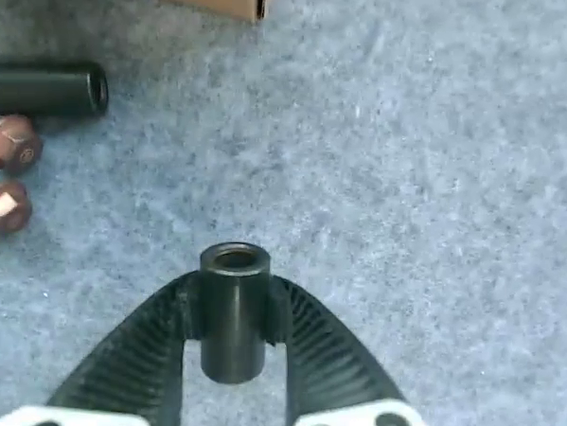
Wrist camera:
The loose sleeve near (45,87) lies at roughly 14cm from the camera.
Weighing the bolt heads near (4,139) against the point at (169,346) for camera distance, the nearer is the point at (169,346).
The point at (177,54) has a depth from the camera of 16cm.
